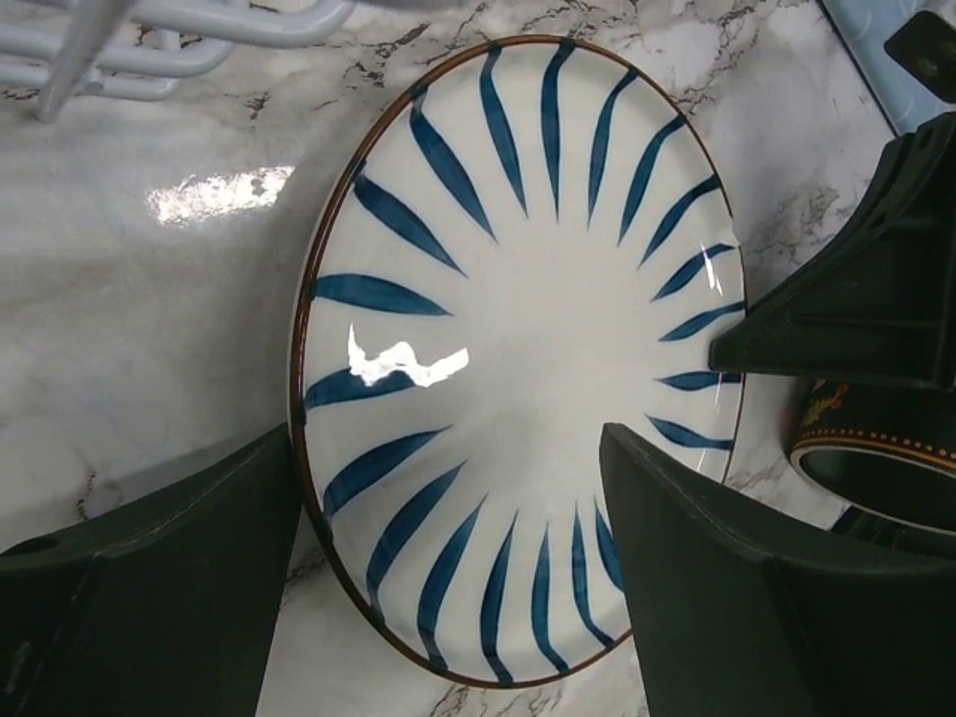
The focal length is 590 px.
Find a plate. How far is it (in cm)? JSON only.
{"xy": [523, 283], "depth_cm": 18.9}
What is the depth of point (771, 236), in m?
0.30
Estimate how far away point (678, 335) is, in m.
0.24
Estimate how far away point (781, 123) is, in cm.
29.7
